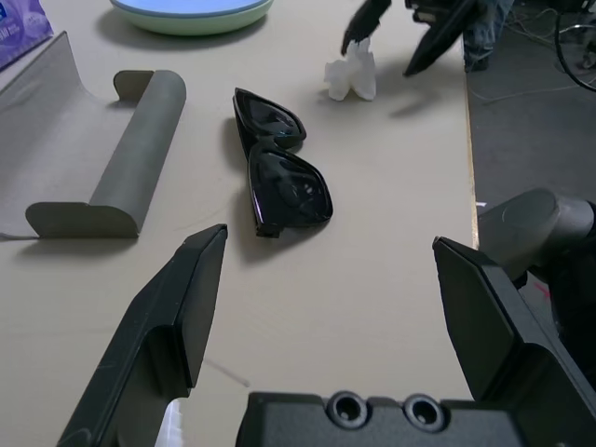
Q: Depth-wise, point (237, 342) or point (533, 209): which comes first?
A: point (237, 342)
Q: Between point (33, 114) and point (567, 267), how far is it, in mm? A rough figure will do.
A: approx. 494 millimeters
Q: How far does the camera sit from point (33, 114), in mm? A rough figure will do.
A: approx. 240 millimeters
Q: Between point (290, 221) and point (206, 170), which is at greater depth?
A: point (206, 170)
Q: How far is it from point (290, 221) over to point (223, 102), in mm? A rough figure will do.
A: approx. 163 millimeters
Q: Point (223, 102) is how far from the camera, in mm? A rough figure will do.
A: approx. 318 millimeters
